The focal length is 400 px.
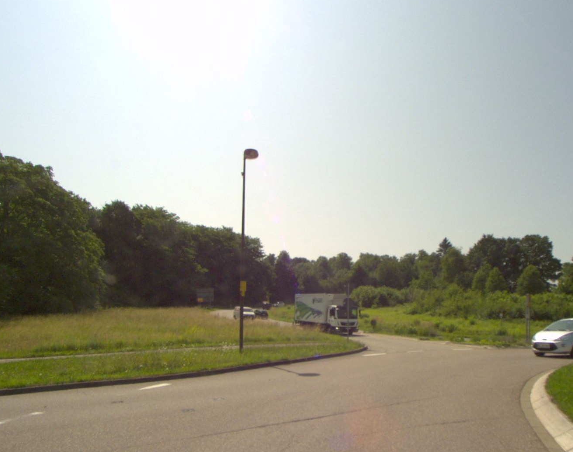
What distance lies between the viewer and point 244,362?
42.0 feet

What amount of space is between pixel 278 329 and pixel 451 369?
18.6 metres

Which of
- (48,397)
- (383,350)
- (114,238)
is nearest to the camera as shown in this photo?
(48,397)

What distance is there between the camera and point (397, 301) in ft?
252

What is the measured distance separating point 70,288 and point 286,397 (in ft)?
180

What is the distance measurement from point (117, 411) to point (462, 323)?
3884 cm

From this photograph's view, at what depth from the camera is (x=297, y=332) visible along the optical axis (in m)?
26.8

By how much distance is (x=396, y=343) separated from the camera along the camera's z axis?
23887 millimetres

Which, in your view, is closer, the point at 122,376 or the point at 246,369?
the point at 122,376

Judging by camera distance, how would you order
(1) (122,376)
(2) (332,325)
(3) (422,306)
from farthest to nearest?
(3) (422,306), (2) (332,325), (1) (122,376)

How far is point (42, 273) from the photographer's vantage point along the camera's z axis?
47.5 metres

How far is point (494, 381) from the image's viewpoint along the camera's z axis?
29.1ft

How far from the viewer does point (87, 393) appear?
28.3 ft

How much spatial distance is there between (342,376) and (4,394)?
7798 mm

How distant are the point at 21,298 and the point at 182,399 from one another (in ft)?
163

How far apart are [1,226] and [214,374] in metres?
54.1

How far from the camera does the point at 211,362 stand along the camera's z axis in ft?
39.9

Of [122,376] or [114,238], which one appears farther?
[114,238]

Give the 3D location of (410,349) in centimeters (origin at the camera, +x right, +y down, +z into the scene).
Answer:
(648, 636, 1945)

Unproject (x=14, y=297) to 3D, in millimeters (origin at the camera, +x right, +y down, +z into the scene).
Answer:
(-32025, 8759, 48208)

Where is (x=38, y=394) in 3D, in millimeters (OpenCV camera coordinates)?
(-5313, 3615, 8240)

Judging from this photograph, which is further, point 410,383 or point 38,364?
point 38,364

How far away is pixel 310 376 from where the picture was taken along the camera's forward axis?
10483mm
